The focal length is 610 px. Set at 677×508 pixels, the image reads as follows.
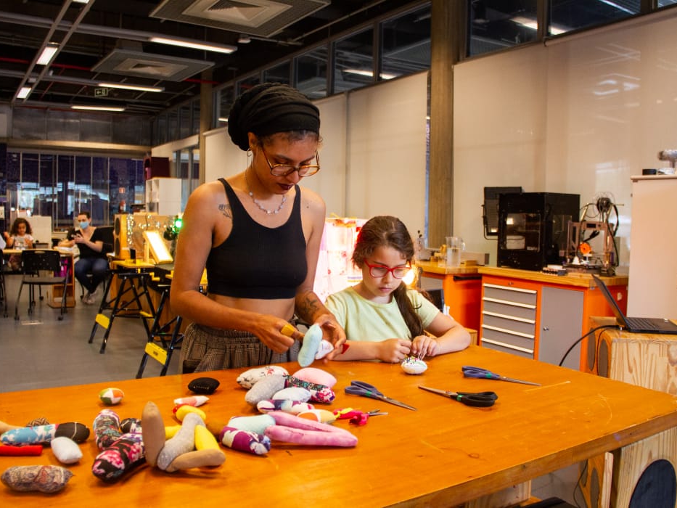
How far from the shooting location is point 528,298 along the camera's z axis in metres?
4.91

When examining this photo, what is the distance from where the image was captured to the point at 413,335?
2.19 m

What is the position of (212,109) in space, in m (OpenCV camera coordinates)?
(-2.56, -2.92, 12.35)

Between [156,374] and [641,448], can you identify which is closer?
[641,448]

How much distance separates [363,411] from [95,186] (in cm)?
1694

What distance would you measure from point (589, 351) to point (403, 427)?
181cm

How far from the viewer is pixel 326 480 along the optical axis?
1.00 metres

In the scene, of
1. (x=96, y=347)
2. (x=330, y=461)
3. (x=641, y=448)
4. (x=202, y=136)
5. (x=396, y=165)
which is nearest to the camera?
(x=330, y=461)

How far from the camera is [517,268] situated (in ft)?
16.9

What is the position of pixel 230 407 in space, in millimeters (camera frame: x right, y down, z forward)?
(-240, 341, 1353)

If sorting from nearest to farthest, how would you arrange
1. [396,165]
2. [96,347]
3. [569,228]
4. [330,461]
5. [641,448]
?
[330,461] < [641,448] < [569,228] < [96,347] < [396,165]

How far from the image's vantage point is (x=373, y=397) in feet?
4.83

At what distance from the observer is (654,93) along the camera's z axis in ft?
15.7

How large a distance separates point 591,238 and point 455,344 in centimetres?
345

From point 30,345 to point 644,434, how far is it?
5904 mm

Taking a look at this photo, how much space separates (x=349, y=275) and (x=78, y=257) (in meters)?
7.77

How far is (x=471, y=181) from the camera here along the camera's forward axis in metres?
6.41

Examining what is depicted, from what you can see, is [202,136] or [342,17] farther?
[202,136]

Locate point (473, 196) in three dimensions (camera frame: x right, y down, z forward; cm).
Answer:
(141, -60, 641)

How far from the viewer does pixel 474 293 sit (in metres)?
5.62

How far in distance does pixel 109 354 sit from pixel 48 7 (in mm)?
5706

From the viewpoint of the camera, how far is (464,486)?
39.6 inches

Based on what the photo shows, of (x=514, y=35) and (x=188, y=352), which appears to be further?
(x=514, y=35)
